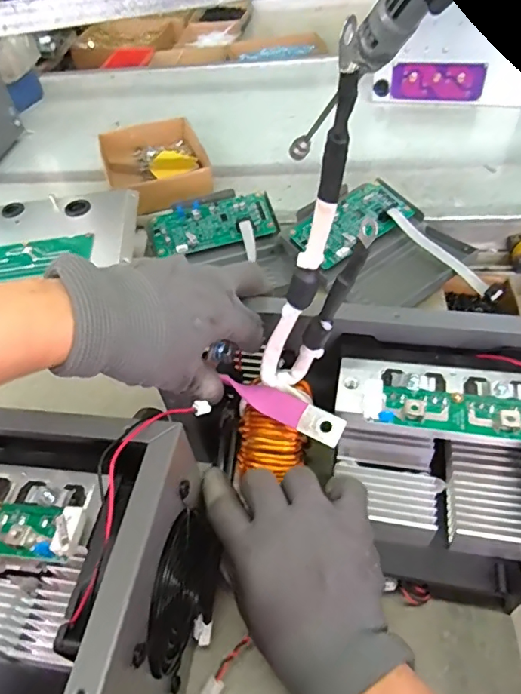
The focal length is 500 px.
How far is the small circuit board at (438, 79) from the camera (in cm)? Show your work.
Endpoints: (391, 81), (484, 83)
Physical size ≈ 14.6 cm
Size in pixels = sqrt((484 - 391)^2 + (83 - 81)^2) = 93 px
Distance from the camera = focal length * physical size / size in pixels = 500 * 14.6 / 93 = 78.5 cm
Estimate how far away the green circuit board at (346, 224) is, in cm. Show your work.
Endpoints: (299, 249), (394, 191)
Physical size ≈ 12.5 cm
Size in pixels = sqrt((394 - 299)^2 + (249 - 191)^2) = 111 px
Distance from the camera = focal length * physical size / size in pixels = 500 * 12.5 / 111 = 56.3 cm
